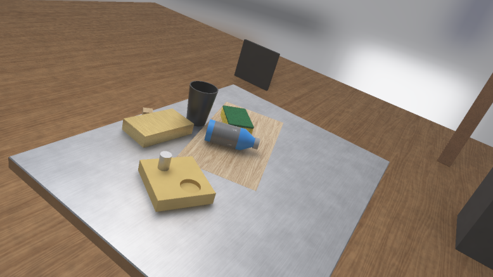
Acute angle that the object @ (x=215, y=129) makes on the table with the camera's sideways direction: 3 deg
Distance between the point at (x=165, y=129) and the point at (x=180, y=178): 18 cm
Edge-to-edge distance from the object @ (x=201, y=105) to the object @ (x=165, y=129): 3 cm
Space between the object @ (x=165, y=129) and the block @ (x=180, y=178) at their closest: 8 cm
